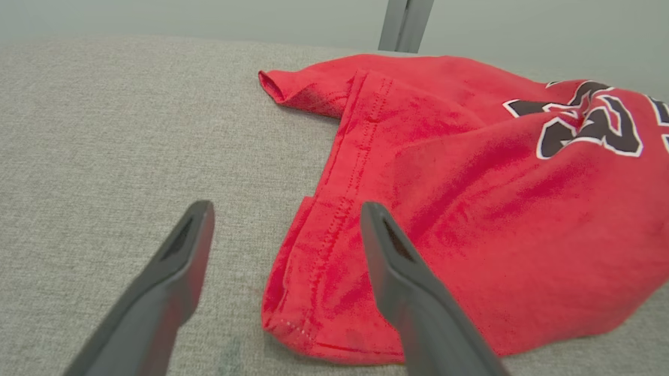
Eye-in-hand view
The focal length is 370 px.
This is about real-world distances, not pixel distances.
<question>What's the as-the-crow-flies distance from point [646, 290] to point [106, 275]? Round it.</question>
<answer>9 in.</answer>
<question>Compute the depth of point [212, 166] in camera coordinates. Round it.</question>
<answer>8 in.</answer>
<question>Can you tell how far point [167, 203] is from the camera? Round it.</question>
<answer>7 in.</answer>
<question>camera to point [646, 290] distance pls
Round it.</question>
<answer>7 in.</answer>
